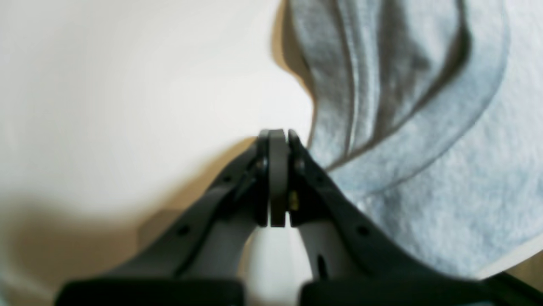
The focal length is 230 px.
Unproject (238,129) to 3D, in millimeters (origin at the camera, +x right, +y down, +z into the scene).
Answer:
(-20, -14, 121)

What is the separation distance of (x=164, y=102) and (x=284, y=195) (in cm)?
7.8

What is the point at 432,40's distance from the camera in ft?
0.378

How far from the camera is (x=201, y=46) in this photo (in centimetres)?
11.7

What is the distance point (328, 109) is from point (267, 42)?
0.154ft

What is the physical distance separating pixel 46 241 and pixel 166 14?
13.5cm

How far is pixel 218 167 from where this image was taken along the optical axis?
12.2 centimetres

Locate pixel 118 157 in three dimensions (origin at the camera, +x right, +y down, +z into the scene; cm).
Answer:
(-8.1, 0.1, 11.8)

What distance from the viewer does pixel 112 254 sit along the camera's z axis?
0.407 feet

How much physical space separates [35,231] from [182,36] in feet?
0.424

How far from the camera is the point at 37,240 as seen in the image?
0.397 feet

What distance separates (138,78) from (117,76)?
0.034 feet

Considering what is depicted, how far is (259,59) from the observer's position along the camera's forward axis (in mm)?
119

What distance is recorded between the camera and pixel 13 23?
112 millimetres

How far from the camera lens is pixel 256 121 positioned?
0.396 feet

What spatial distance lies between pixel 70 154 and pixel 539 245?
10.76 inches

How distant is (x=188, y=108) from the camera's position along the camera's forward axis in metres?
0.119

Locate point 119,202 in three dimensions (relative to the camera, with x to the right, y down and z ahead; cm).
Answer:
(-8.2, 2.5, 12.1)
